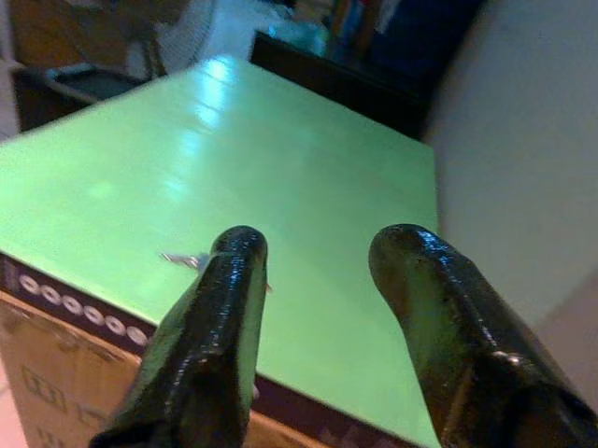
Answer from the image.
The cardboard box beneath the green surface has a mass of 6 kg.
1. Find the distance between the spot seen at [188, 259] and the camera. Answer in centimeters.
31.9 centimetres
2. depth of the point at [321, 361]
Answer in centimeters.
28.5 centimetres
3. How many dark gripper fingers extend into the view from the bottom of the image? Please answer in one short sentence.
There are two dark gripper fingers.
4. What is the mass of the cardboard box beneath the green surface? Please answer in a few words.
6 kg
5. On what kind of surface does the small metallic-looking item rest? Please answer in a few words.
A smooth, green tabletop
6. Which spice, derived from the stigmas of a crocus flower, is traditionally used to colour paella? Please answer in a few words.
Saffron
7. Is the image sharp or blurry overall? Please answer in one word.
Blurry
